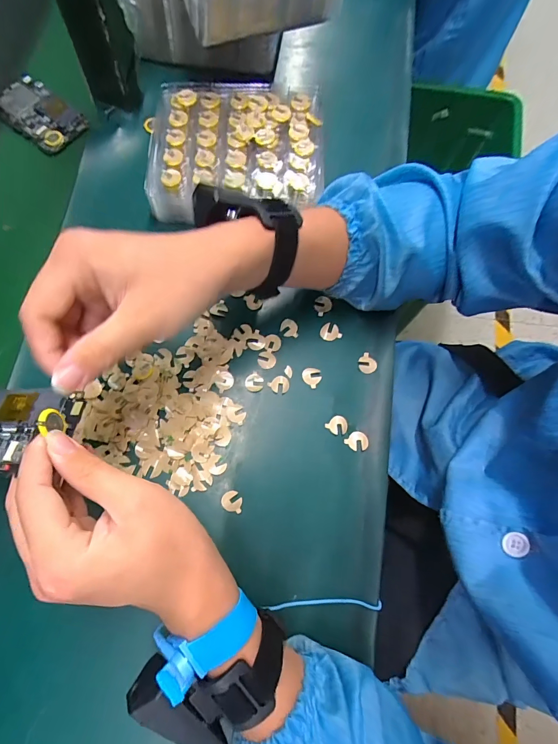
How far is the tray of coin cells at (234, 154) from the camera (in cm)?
37.4
